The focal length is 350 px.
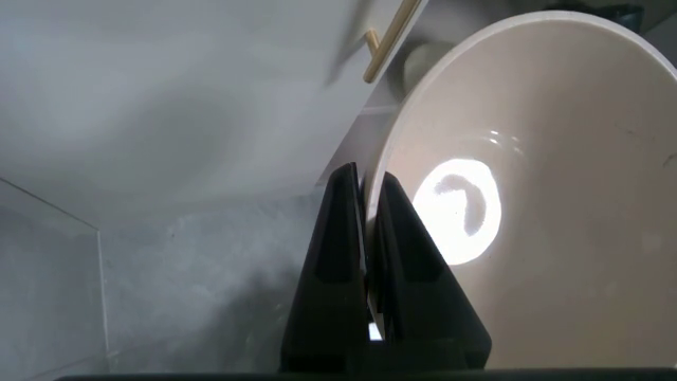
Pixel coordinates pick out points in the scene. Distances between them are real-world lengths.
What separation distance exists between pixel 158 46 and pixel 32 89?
93mm

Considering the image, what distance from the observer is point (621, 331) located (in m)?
0.14

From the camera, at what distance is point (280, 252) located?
785 mm

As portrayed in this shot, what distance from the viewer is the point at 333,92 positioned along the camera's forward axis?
1.144 feet

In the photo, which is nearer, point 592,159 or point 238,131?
point 592,159

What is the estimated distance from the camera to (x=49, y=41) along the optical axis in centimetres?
19.8

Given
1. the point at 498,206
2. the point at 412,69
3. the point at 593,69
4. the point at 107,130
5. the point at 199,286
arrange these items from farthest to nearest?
the point at 199,286, the point at 412,69, the point at 107,130, the point at 498,206, the point at 593,69

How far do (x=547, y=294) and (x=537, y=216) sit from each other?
1.49 inches

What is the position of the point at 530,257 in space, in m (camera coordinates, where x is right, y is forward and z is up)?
(0.096, 0.171, -0.032)

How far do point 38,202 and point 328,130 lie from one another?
0.37 metres

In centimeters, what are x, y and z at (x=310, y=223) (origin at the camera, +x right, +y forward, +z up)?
(-6.6, 82.7, -7.0)

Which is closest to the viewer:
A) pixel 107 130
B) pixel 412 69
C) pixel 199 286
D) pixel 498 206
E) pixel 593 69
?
pixel 593 69

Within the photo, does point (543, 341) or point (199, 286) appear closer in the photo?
point (543, 341)

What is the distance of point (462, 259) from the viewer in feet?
0.56

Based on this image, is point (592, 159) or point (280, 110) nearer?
point (592, 159)

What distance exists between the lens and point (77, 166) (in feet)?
1.16

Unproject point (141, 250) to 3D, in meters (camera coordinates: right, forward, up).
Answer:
(-0.403, 0.701, -0.114)

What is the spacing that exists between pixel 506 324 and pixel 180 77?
26.8cm

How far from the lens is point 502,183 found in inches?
6.78

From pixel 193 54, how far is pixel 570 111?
232mm

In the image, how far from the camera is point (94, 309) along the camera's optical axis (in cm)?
62.3

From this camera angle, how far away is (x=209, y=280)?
0.72 metres

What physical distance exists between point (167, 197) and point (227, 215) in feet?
0.82
